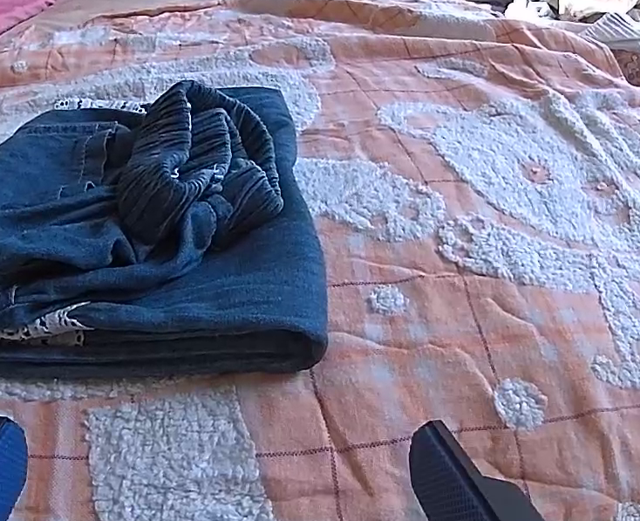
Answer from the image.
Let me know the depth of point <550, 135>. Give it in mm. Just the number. 367
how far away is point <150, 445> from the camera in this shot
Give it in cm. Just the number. 18.7
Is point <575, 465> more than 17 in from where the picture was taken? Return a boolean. False
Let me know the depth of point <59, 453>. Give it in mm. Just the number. 180
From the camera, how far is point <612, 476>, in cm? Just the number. 18.1
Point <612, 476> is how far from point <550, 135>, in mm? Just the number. 260
